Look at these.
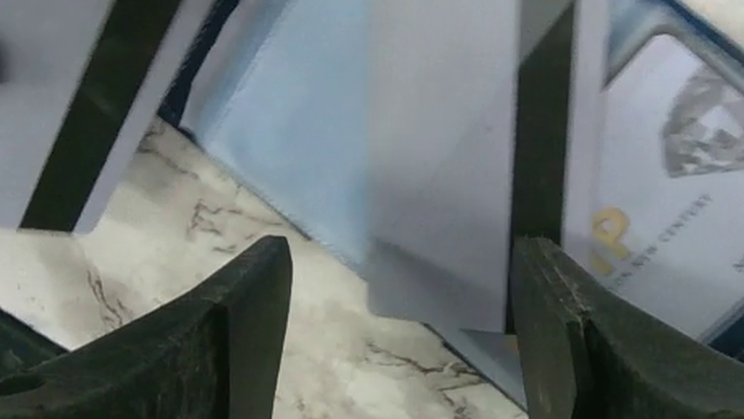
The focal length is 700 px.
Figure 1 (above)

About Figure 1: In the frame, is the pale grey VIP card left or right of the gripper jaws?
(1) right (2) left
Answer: 2
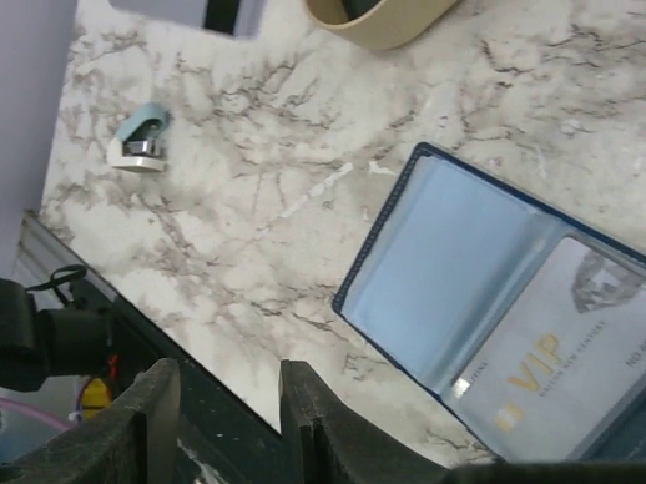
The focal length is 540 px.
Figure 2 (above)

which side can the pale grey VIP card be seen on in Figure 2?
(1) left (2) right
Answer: 2
